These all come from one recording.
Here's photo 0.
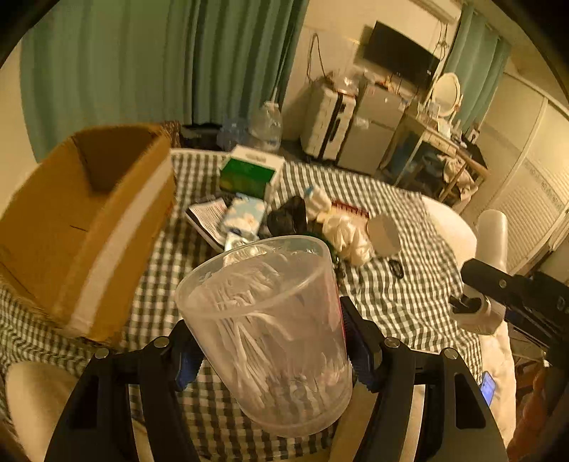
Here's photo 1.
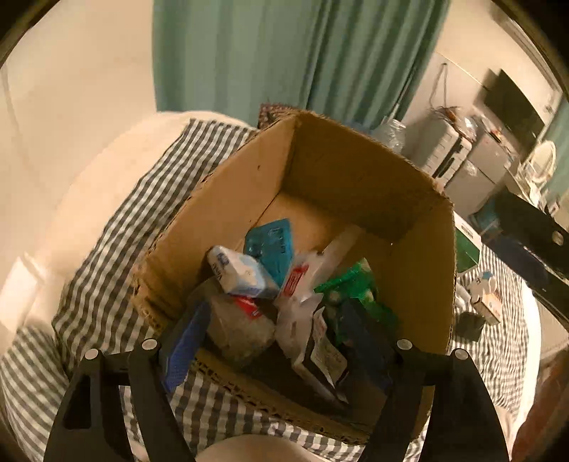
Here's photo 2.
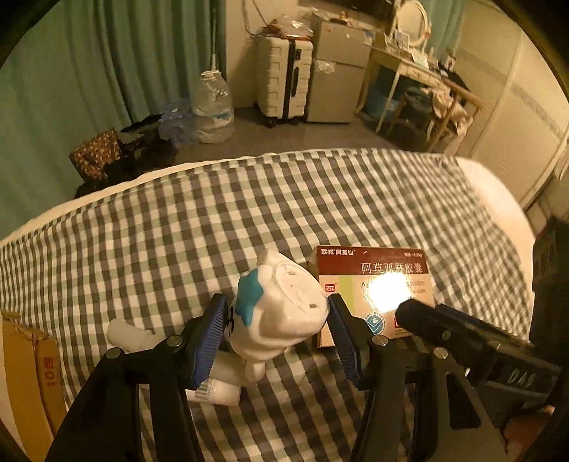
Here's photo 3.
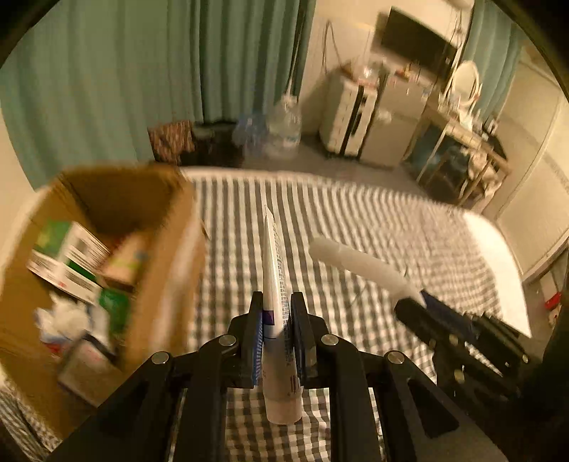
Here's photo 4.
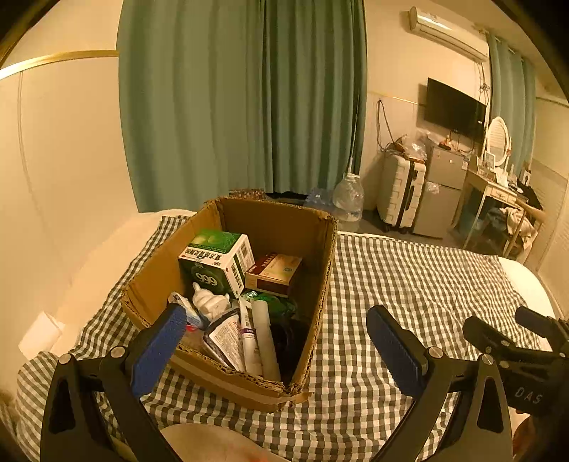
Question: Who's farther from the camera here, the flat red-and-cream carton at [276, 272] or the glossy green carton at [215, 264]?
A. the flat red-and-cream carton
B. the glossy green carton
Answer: A.

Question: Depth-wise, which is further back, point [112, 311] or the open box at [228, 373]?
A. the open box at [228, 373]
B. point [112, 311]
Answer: B.

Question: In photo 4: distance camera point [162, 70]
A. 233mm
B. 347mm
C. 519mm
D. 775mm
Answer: C.

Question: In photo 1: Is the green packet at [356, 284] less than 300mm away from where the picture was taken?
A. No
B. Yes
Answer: B.

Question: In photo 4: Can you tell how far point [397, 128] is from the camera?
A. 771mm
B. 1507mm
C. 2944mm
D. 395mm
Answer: B.

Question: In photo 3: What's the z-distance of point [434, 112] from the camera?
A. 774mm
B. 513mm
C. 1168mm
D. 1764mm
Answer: C.

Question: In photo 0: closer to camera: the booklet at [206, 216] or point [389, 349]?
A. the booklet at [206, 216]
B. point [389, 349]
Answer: B.

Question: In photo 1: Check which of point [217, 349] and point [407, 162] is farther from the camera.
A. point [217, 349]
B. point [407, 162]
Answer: B.

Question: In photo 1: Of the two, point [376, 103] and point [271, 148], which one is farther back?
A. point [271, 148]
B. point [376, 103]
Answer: B.

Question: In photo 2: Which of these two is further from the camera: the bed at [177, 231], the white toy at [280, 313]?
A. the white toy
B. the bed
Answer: B.

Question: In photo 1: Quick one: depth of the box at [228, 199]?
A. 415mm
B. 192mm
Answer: B.

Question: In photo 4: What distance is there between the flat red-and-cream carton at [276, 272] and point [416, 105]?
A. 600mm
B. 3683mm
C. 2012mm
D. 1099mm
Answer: C.

